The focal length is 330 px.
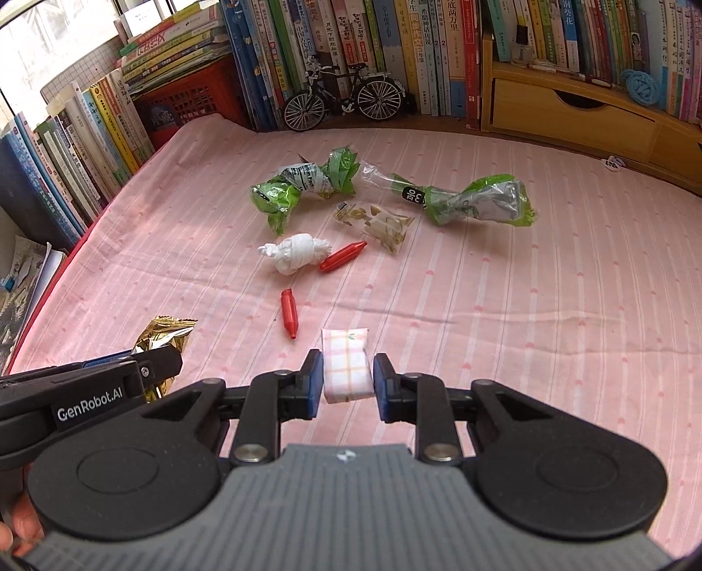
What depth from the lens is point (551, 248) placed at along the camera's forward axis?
255 mm

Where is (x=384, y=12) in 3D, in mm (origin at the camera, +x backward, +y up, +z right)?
(-332, 363, 48)

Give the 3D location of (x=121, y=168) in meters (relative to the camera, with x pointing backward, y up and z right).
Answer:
(-0.472, 0.208, -0.419)

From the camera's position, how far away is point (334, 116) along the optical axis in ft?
1.492

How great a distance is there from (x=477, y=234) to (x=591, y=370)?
15.7cm

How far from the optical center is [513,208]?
0.760ft

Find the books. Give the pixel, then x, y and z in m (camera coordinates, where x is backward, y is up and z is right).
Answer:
(88, 131), at (-0.380, 0.254, -0.442)

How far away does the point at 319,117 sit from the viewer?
447mm

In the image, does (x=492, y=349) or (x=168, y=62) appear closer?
(x=492, y=349)

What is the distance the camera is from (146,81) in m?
0.429

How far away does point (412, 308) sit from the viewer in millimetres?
249

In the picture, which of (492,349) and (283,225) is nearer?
(492,349)

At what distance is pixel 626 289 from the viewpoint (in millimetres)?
214

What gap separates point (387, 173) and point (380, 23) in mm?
245

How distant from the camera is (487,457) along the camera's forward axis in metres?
0.052

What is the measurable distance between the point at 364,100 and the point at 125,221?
1.257 feet

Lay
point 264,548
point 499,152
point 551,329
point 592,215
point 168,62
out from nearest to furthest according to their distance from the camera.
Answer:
1. point 264,548
2. point 551,329
3. point 592,215
4. point 499,152
5. point 168,62

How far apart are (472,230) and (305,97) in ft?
1.008
